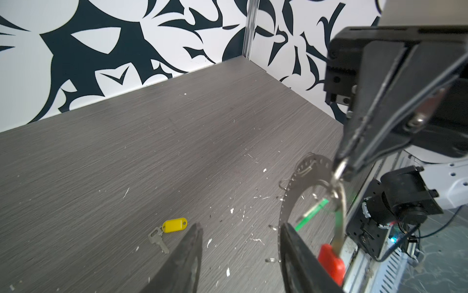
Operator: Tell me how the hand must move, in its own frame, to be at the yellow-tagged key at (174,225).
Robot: Left: 13.3 centimeters, down: 21.2 centimeters, forward: 17.0 centimeters
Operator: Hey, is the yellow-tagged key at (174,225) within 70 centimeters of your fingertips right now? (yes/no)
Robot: Yes
